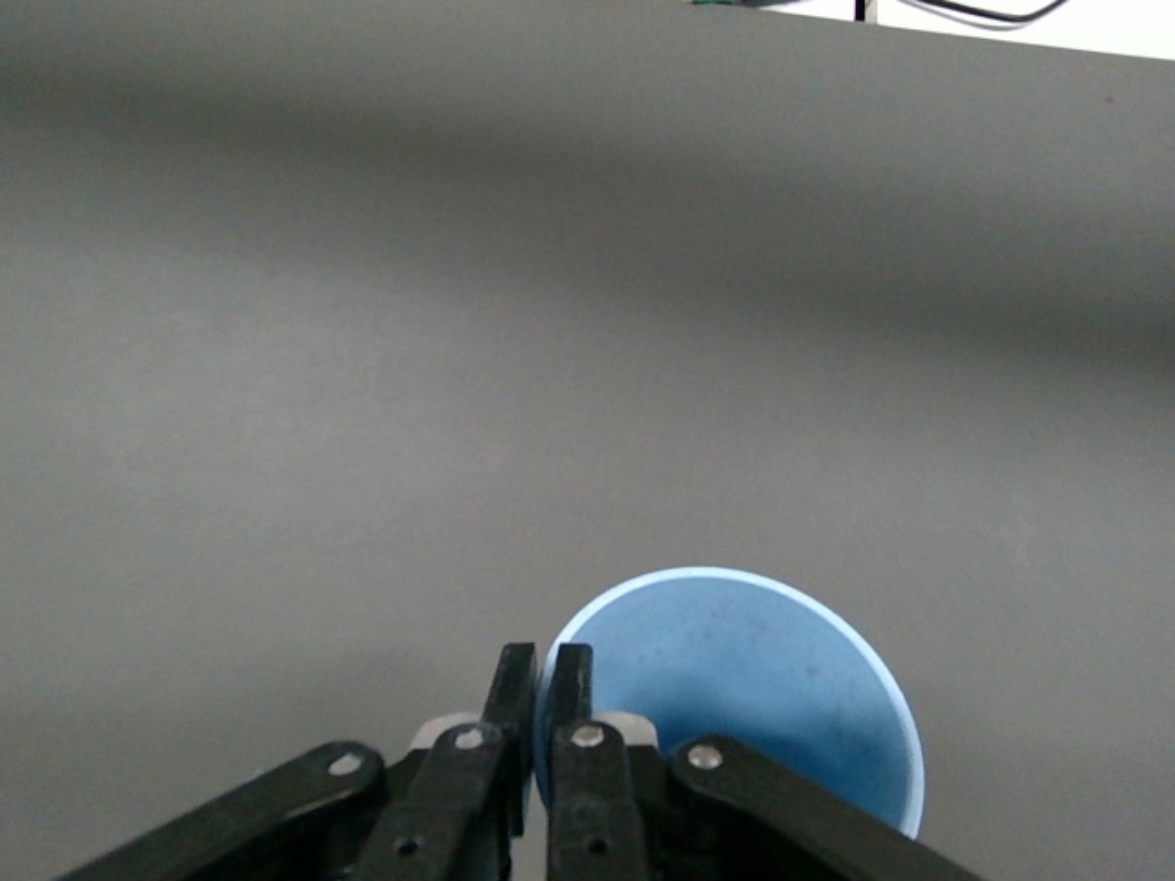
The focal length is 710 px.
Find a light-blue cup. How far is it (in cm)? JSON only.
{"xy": [704, 650], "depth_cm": 18.1}
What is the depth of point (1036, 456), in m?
0.406
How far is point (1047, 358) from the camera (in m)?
0.415
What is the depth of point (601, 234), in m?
0.410
